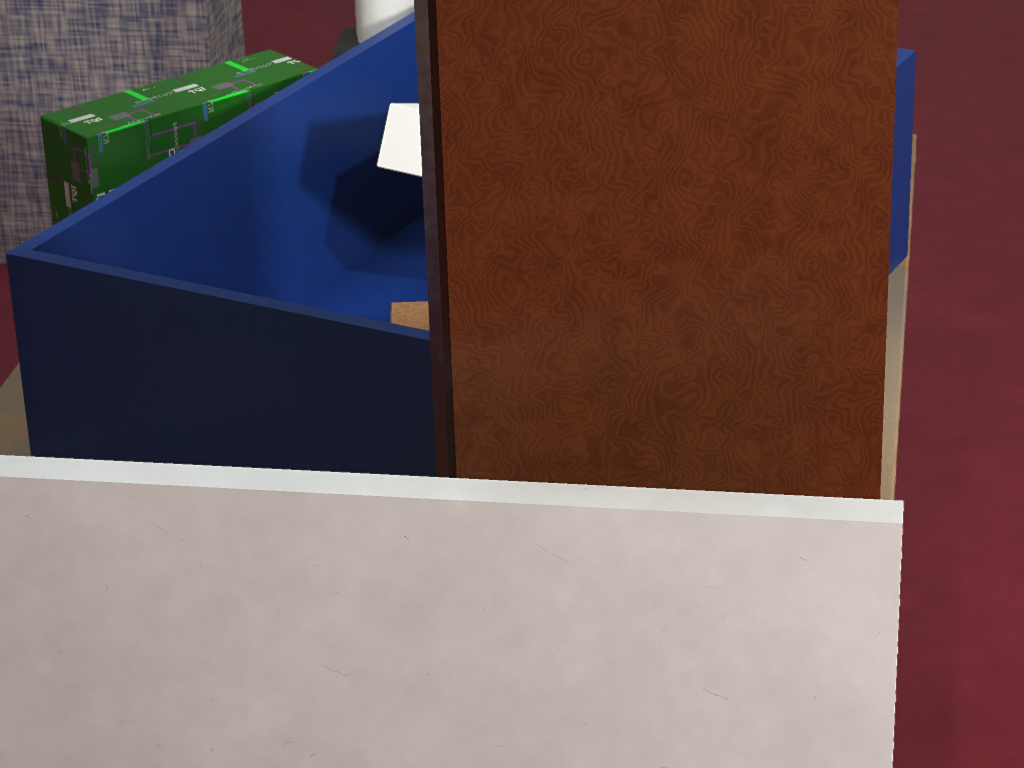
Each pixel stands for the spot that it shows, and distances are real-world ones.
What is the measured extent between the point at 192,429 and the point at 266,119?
33.0 centimetres

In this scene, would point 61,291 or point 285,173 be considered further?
point 285,173

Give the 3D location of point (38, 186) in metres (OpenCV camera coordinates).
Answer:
(-0.661, -0.276, 3.695)

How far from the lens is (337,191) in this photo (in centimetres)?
205.0

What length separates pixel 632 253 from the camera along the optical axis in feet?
3.912

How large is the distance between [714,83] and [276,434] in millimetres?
581

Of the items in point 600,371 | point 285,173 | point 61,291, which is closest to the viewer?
point 600,371

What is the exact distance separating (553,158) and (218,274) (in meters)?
0.787

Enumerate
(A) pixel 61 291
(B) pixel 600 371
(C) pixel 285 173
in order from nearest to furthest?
(B) pixel 600 371
(A) pixel 61 291
(C) pixel 285 173

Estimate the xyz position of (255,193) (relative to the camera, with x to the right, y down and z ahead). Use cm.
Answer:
(-18.9, -14.0, 194.5)

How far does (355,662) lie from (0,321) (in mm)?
2470

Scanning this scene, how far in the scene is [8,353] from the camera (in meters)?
3.500

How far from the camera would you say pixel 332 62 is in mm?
2024

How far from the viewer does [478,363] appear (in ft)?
3.973

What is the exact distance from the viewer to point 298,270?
202.0cm

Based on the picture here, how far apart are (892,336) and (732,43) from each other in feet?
2.730

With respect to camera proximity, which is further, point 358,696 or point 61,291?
point 61,291

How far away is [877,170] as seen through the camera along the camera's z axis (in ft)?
3.882

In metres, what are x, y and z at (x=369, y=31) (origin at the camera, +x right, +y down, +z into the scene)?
(-0.118, -0.291, 2.186)

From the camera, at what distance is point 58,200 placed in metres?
2.001

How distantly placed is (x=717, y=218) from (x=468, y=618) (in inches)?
8.33

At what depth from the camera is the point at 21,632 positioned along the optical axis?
123.2 cm

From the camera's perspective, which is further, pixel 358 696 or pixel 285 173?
pixel 285 173
